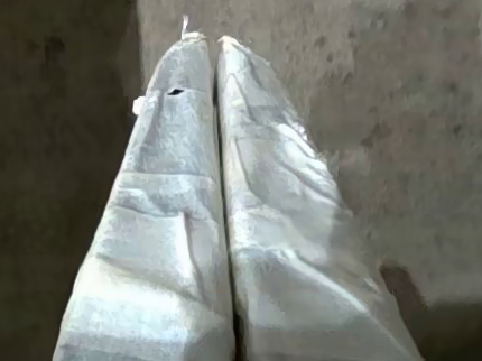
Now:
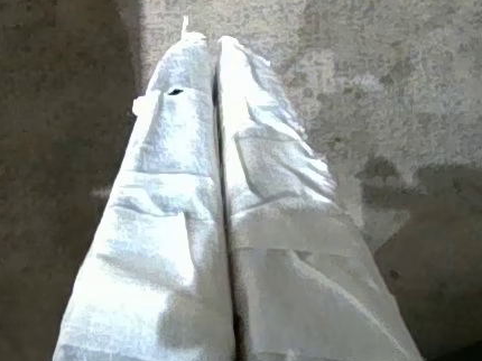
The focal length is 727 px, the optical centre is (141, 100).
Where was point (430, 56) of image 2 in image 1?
[405, 120]
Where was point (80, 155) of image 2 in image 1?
[86, 214]
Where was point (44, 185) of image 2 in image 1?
[52, 243]
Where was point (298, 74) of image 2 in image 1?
hidden
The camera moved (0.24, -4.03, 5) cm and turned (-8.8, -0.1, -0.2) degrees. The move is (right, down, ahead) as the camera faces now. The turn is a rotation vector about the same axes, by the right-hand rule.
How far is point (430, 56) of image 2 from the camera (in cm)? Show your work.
Match in image 1: (405, 120)
Lens distortion: small
With the camera's turn undone = (405, 120) rotated by (8.8, 0.1, 0.2) degrees = (409, 9)
Disparity in y = 9 - 56 = -47 px
Pixels from centre = 9 - 100 = -91 px
Depth = (focal length · move down - pixels from centre · move ahead) / disparity = (727 · (-4.03) - (-91) · 5) / (-47) = (-2929.81 - (-455)) / (-47) = -2474.81 / (-47) = 52.7 cm
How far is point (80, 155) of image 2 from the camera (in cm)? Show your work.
Match in image 1: (86, 214)
Lens distortion: small
With the camera's turn undone = (86, 214) rotated by (8.8, 0.1, 0.2) degrees = (88, 101)
Disparity in y = 101 - 155 = -54 px
Pixels from centre = 101 - 100 = 1 px
Depth = (focal length · move down - pixels from centre · move ahead) / disparity = (727 · (-4.03) - 1 · 5) / (-54) = (-2929.81 - 5) / (-54) = -2934.81 / (-54) = 54.3 cm
